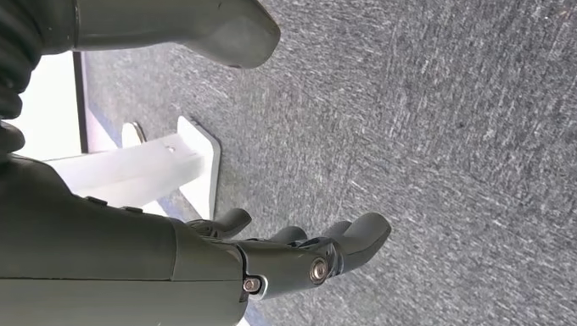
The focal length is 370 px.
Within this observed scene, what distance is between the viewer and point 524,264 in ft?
1.674

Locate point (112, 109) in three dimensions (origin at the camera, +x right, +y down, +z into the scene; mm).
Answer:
(-846, -256, 1744)

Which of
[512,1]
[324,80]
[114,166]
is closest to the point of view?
[512,1]

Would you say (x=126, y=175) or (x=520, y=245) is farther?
(x=126, y=175)

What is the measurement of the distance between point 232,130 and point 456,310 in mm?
679

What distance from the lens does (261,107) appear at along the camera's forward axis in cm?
88.4

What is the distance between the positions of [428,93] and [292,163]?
1.181 ft

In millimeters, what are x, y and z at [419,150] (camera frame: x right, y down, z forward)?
(212, -20, 596)

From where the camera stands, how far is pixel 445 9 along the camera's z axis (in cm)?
52.3

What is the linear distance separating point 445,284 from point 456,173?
197mm

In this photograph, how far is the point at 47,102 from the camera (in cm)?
190.2

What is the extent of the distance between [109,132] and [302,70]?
1.449 meters

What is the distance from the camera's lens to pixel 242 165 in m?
1.001

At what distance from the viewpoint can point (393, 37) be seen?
591 mm

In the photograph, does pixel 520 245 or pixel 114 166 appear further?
pixel 114 166

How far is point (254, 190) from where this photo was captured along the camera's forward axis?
97.8cm

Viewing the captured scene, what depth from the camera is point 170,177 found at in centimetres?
105.1

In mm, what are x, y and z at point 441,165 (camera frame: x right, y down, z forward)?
(239, 4, 573)

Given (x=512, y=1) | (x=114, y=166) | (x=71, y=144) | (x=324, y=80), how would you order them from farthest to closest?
(x=71, y=144) > (x=114, y=166) > (x=324, y=80) > (x=512, y=1)

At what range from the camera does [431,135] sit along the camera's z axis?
0.576 metres

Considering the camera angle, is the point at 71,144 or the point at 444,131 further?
the point at 71,144

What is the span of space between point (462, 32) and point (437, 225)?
0.974 feet

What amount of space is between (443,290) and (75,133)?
212.7cm
